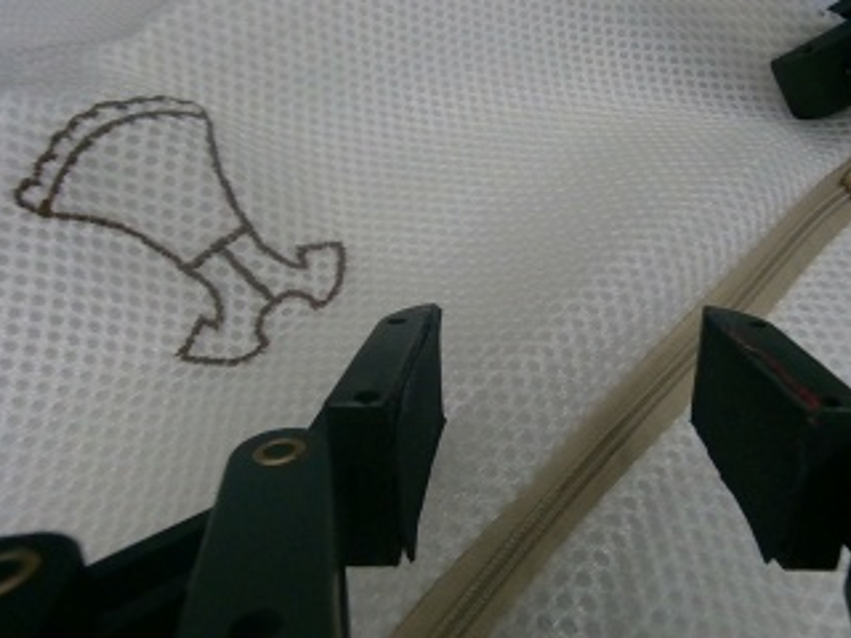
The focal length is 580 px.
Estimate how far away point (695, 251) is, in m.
0.157
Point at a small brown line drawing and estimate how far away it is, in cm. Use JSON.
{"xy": [261, 277], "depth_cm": 15.0}
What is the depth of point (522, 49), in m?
0.197
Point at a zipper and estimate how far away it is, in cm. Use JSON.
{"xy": [464, 604], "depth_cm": 9.3}
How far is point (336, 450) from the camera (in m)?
0.072
